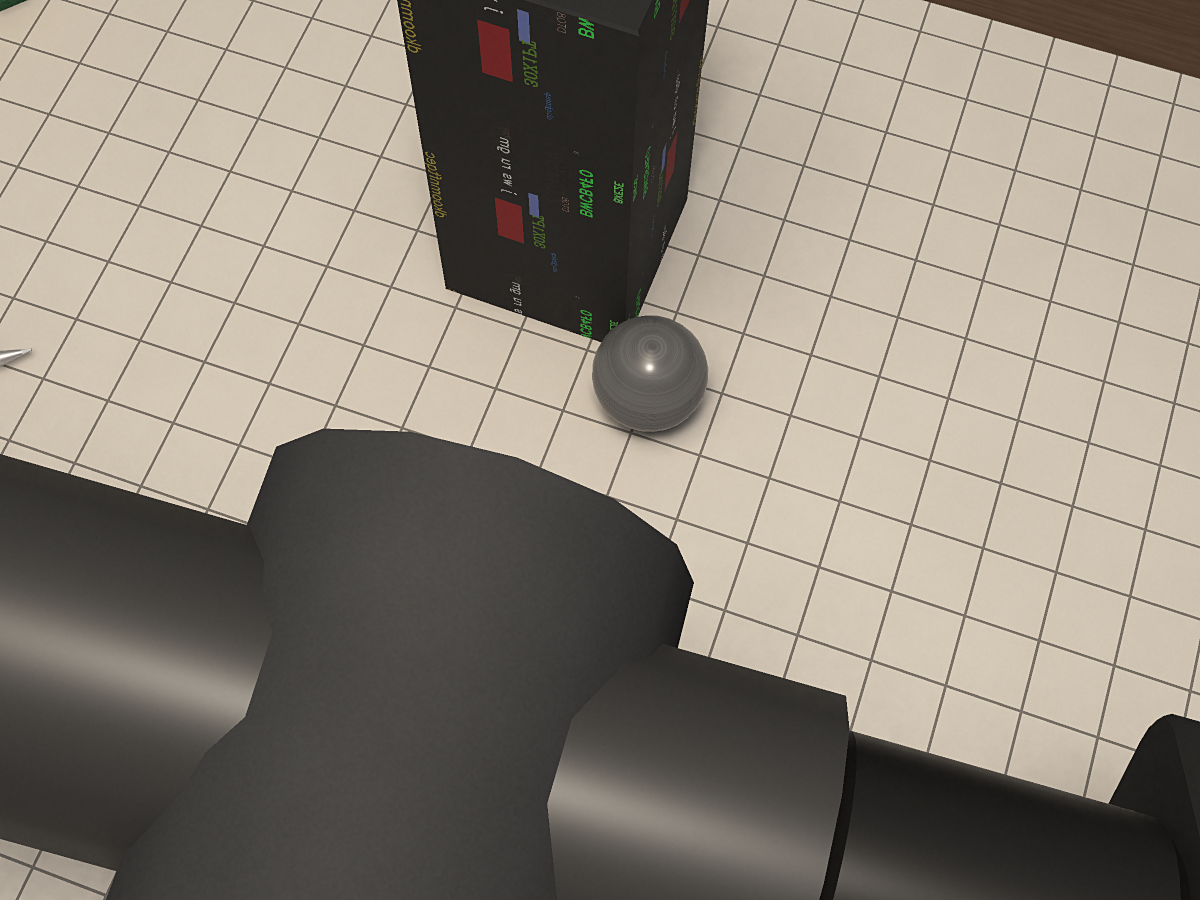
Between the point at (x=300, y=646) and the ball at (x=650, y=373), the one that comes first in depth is the point at (x=300, y=646).
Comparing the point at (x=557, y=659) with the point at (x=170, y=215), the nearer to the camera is the point at (x=557, y=659).
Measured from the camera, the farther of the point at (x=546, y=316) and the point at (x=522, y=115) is the point at (x=546, y=316).
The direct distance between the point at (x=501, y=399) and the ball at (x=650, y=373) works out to 6.4 centimeters.
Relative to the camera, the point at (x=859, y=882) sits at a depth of 24.3 centimeters.
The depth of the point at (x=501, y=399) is 54.7 centimeters.
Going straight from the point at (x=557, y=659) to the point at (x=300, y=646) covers 4.0 centimeters.
